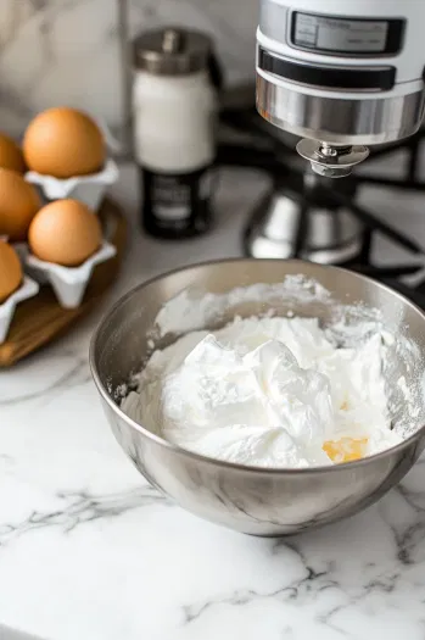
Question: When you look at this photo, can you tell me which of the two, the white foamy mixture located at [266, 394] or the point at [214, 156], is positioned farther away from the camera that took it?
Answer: point at [214, 156]

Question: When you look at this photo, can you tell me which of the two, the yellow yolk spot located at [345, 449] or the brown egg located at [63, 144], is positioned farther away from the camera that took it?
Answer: brown egg

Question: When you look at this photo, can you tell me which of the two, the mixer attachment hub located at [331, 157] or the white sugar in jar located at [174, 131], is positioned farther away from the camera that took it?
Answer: white sugar in jar

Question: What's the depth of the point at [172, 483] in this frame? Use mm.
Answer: 680

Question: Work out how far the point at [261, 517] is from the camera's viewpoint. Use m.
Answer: 0.678

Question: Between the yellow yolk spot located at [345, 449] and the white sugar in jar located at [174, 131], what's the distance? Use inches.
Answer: 11.4

